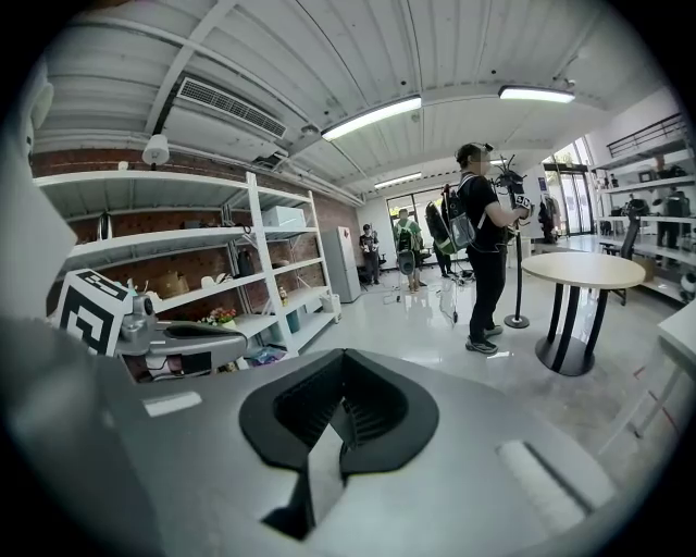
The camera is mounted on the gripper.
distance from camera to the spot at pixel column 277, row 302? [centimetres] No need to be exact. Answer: 145
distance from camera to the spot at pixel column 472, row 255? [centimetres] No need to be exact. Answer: 106
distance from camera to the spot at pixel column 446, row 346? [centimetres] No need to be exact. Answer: 135
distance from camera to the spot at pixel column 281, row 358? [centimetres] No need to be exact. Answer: 140
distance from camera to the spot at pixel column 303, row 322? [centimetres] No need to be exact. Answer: 221
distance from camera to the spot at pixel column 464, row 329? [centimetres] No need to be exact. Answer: 151
